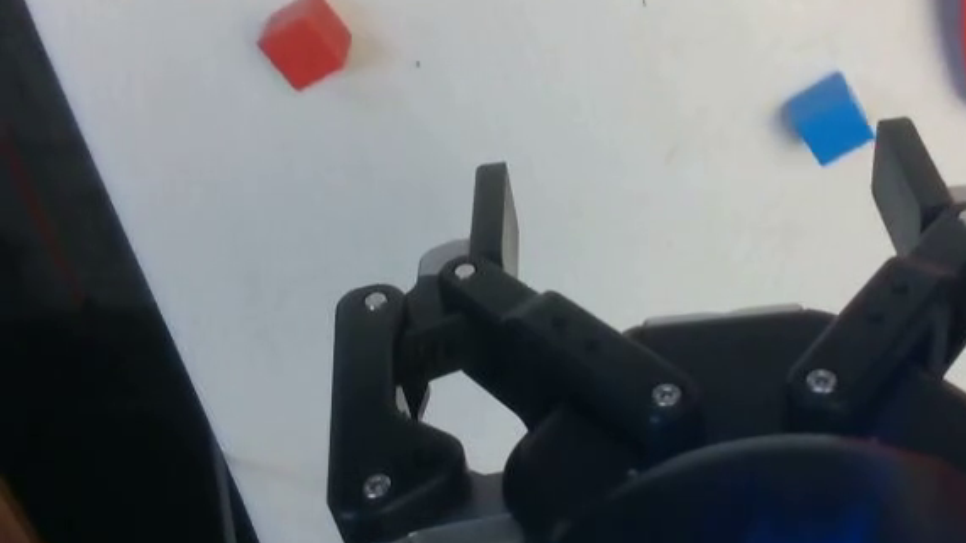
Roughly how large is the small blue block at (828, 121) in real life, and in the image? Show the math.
Physical size: about 3.7 cm
Endpoints: (809, 88), (845, 151)
Size in pixels = sqrt((845 - 809)^2 + (151 - 88)^2) = 73 px
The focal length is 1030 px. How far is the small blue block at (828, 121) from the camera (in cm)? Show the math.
Distance = focal length * physical size / size in pixels = 1030 * 3.7 / 73 = 52.2 cm
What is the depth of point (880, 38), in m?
0.50
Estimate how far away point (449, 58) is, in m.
0.51
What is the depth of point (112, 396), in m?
1.64
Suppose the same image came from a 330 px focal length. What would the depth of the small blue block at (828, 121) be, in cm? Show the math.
Distance = focal length * physical size / size in pixels = 330 * 3.7 / 73 = 16.7 cm
